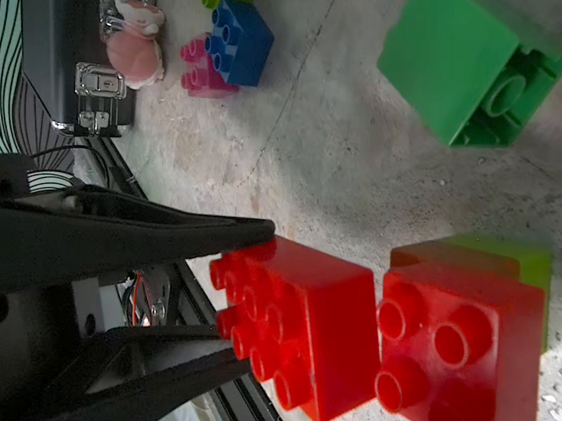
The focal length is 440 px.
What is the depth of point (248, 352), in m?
0.133
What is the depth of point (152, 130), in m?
0.394
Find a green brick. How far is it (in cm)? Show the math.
Pixel: (470, 62)
Edge pixels: (399, 17), (532, 115)
Size in pixels = √((532 − 399)² + (115 − 17)²) = 165 px
True size ≈ 4.7 cm
Depth = focal length × true size ÷ size in pixels = 440 × 4.7 ÷ 165 = 12.5 cm
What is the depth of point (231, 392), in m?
0.305
